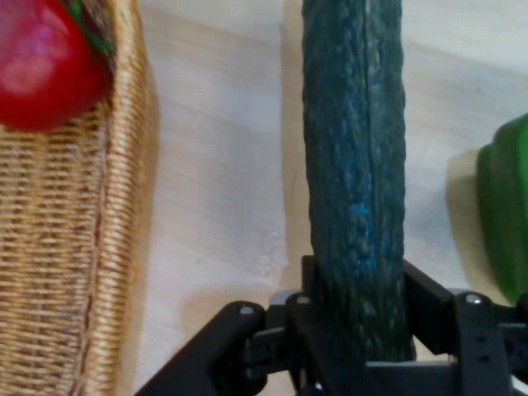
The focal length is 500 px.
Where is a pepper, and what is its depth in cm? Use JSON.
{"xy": [503, 160], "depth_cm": 20.1}
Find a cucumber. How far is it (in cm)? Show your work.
Pixel: (352, 92)
Edge pixels: (308, 182), (403, 179)
Apparent size = √((403 − 308)² + (182 − 179)²) = 95 px
Actual size ≈ 2.9 cm
Depth = focal length × actual size / apparent size = 500 × 2.9 / 95 = 15.3 cm
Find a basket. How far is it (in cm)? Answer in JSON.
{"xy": [70, 181], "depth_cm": 27.4}
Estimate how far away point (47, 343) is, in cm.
25.9
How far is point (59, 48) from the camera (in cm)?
22.1
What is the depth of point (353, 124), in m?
0.15
